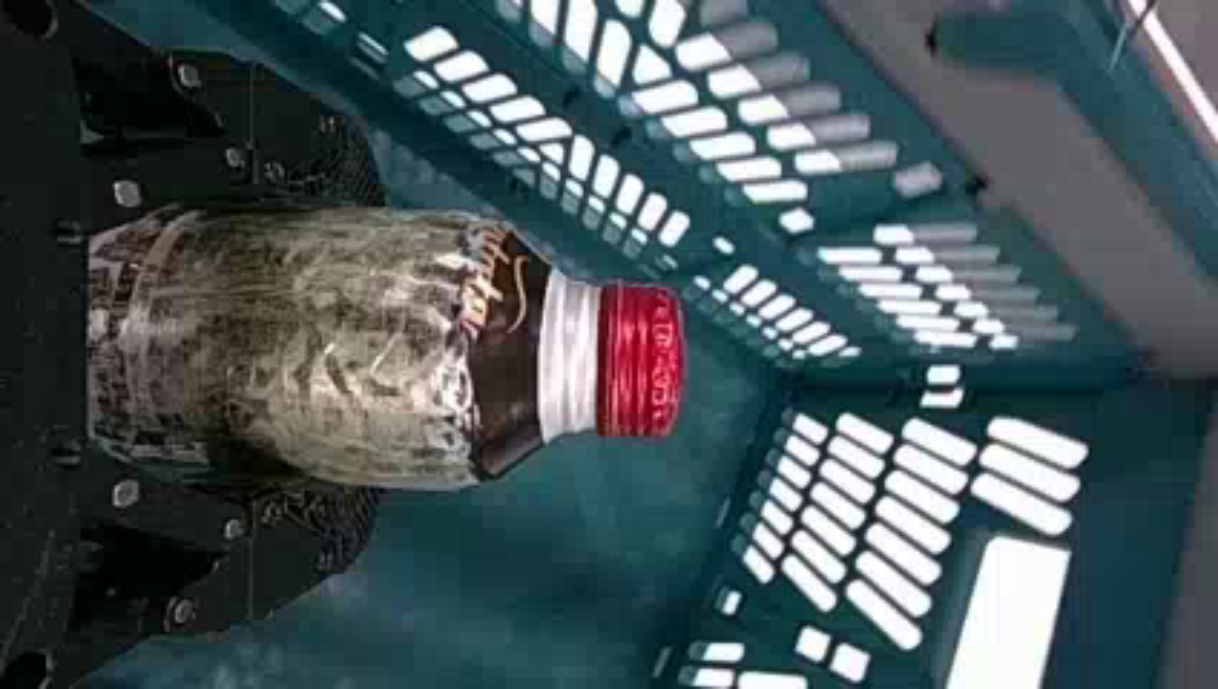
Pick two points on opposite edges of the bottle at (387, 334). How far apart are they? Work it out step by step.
Physical size ~ 6.5 cm
Edge pixels: (387, 208), (387, 486)
Apparent size = 486 - 208 = 278 px
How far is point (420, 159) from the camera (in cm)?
31.2
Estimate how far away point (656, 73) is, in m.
0.205
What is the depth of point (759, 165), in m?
0.224
